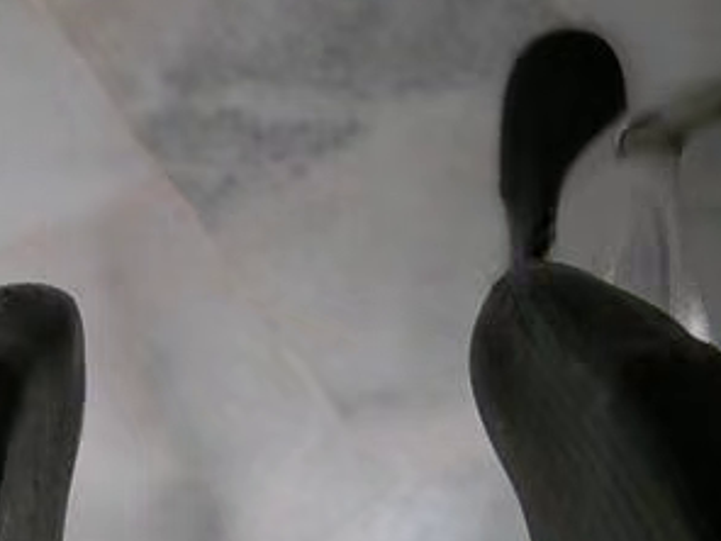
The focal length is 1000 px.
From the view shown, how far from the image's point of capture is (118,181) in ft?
2.00

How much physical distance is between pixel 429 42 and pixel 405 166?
76 mm

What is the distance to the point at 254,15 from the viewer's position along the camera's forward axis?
59.8cm

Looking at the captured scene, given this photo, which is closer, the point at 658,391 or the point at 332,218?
the point at 658,391

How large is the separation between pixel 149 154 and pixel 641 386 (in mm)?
559

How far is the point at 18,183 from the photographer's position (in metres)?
0.60

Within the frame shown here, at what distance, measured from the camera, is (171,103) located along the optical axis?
60.3cm

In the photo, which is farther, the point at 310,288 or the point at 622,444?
the point at 310,288

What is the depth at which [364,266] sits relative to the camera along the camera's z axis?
625 mm

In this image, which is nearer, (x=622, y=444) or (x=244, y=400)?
(x=622, y=444)

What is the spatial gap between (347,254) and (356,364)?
0.07 meters

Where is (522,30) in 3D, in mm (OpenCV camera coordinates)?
(95, -143, 607)

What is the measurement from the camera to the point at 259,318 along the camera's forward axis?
62.6 centimetres

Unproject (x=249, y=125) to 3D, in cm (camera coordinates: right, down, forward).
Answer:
(-6.9, -8.9, 60.8)

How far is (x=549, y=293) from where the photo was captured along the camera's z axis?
3.78 inches

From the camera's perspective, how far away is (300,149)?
0.61 m

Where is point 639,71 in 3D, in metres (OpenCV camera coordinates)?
(0.162, -0.117, 0.611)

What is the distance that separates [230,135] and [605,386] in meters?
0.55

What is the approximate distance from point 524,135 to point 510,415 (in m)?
0.53

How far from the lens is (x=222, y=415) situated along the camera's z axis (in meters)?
0.63

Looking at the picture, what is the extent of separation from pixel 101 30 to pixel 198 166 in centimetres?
10.4
